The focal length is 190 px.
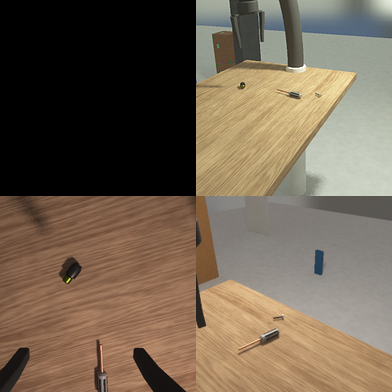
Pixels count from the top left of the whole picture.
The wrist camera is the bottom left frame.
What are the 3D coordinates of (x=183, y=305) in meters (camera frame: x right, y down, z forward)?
(0.155, 0.021, 0.362)

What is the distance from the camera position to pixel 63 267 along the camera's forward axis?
1.053ft

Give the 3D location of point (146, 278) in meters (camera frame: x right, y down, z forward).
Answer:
(0.084, -0.028, 0.342)

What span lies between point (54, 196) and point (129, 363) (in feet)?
1.079

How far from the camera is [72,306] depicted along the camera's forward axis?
1.109 feet

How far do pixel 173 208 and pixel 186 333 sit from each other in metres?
0.226

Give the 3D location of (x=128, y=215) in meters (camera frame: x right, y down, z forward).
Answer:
(0.050, -0.128, 0.315)

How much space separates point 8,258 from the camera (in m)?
0.307

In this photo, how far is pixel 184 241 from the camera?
33.6 cm

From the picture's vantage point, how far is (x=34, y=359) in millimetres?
352

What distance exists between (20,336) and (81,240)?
0.675 ft

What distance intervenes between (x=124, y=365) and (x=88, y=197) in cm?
31.1

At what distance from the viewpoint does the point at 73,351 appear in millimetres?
358

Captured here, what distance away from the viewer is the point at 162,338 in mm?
372

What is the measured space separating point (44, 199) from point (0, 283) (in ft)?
0.523

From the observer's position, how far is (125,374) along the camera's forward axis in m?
0.381

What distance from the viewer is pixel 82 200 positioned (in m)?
0.301
